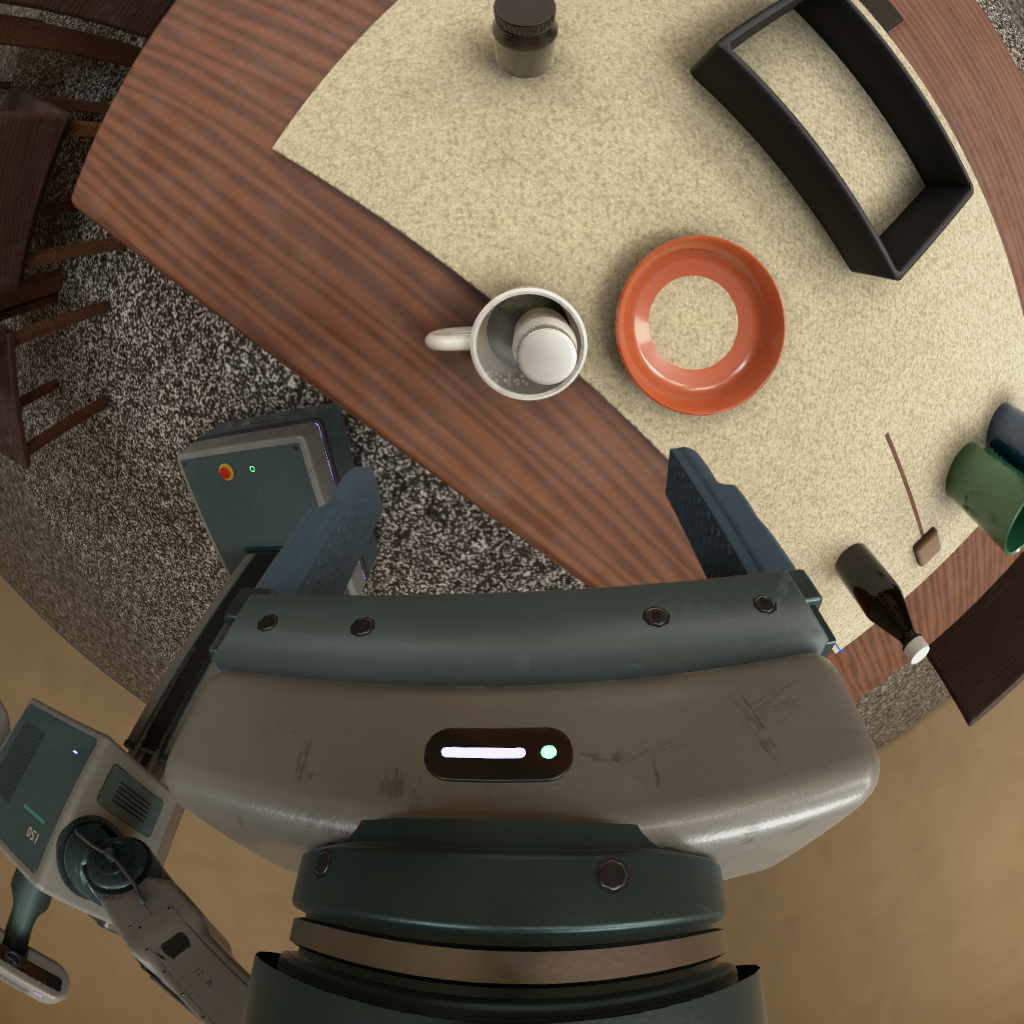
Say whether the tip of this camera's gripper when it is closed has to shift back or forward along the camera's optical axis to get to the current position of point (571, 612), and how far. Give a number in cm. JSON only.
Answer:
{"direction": "back", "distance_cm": 9.1}

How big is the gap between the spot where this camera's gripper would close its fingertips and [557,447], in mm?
224

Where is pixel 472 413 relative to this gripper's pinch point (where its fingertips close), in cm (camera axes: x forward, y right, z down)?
(20.2, -3.7, -7.1)

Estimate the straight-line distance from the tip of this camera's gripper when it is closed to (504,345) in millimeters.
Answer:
202

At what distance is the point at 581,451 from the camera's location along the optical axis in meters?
0.381

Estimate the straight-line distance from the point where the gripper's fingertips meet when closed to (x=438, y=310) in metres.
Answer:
0.222

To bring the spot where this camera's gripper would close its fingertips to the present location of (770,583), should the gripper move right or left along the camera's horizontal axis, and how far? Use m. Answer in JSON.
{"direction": "right", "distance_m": 0.045}

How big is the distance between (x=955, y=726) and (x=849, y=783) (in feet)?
14.437

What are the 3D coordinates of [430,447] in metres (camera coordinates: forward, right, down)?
(0.383, -0.072, -0.057)

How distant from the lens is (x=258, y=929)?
1.721m

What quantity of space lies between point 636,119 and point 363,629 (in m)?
0.359

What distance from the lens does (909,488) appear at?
1.218 feet

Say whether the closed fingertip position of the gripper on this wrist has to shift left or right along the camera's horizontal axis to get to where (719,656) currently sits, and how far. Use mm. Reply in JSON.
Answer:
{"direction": "right", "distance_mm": 29}

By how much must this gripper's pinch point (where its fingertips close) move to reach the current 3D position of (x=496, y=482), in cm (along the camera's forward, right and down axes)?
(23.7, -1.7, -1.4)

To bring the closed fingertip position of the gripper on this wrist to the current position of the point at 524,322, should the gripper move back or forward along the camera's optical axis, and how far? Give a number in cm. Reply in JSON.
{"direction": "forward", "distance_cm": 10.2}

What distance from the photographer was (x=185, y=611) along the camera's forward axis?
1.666m

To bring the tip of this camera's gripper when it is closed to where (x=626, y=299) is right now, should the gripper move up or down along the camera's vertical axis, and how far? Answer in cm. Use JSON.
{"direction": "up", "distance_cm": 13.9}

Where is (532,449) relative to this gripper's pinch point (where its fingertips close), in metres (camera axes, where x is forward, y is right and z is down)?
(0.218, 0.015, -0.042)

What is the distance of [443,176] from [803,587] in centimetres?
33.1

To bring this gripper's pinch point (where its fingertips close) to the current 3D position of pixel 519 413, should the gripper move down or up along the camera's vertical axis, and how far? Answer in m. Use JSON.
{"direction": "up", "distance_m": 0.070}
